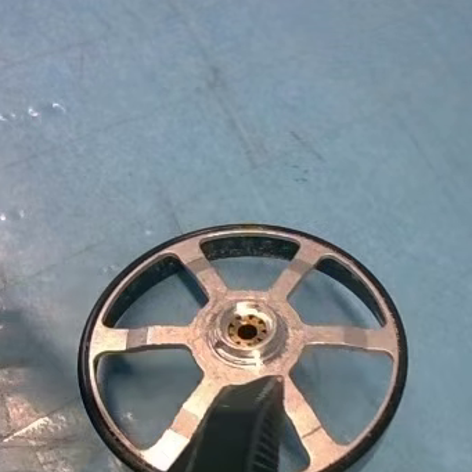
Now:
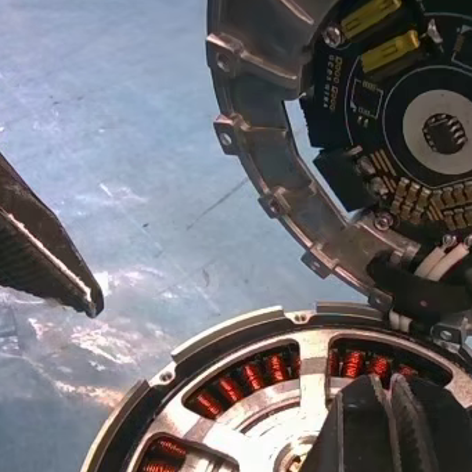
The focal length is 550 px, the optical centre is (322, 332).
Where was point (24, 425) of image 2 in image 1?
out of view
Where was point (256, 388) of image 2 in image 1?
out of view
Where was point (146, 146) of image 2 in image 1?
out of view
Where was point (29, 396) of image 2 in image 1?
out of view
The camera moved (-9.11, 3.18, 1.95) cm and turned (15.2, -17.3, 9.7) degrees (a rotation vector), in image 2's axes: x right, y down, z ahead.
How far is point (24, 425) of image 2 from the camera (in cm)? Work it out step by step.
Same point in image 1: out of view, so can't triangulate
Depth by eye ≈ 15.5 cm
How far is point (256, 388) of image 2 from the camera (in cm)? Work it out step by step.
Same point in image 1: out of view, so can't triangulate
Depth by eye ≈ 12.0 cm
